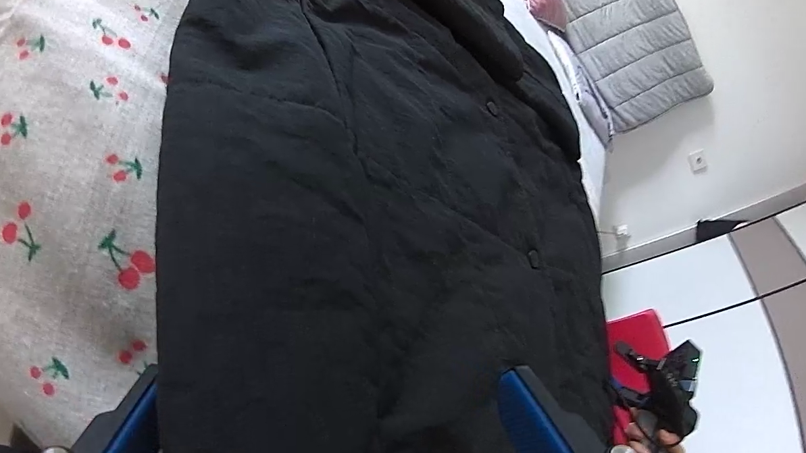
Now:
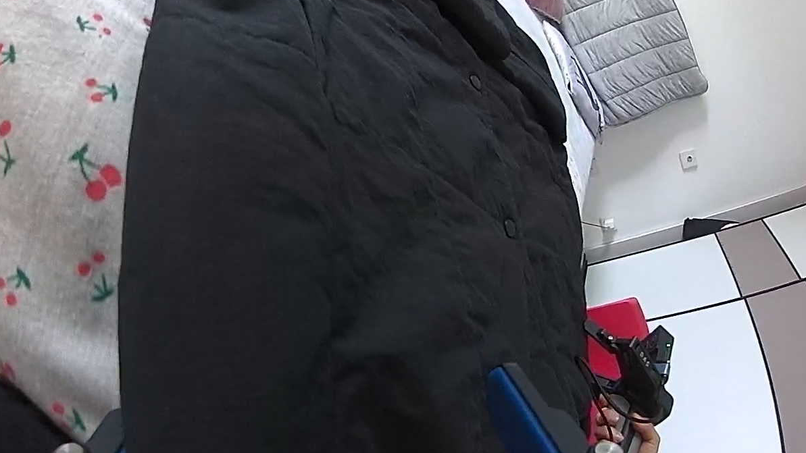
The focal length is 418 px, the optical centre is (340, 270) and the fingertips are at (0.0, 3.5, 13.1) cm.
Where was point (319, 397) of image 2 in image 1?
out of view
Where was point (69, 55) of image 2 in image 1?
[85, 127]
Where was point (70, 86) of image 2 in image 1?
[90, 165]
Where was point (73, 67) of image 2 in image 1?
[92, 142]
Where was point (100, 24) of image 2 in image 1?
[115, 88]
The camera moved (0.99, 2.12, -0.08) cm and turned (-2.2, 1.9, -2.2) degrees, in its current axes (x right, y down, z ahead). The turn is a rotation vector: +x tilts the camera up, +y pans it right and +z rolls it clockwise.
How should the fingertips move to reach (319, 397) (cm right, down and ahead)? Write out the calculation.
In image 1: out of view, so can't triangulate
Estimated depth ≈ 12.8 cm
Right of the camera = (x − centre x) × depth ÷ focal length = (319 − 340) × 12.8 ÷ 418 = -0.6 cm
Down from the camera = (y − centre y) × depth ÷ focal length = (397 − 270) × 12.8 ÷ 418 = 3.9 cm
From the fingertips = (right, down, depth) − fingertips = (-0.6, 3.9, 12.8) − (0.0, 3.5, 13.1) = (-0.6, 0.4, -0.3) cm
Between the fingers? yes
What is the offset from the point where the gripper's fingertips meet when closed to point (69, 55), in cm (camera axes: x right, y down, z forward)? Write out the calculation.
In image 1: (85, 127)
Lens distortion: too large to triangulate
Estimated depth ≈ 11.4 cm
Right of the camera ≈ -9.9 cm
Down from the camera ≈ -7.9 cm
From the fingertips = (right, down, depth) − fingertips = (-9.9, -7.9, 11.4) − (0.0, 3.5, 13.1) = (-9.9, -11.4, -1.7) cm
Between the fingers? no
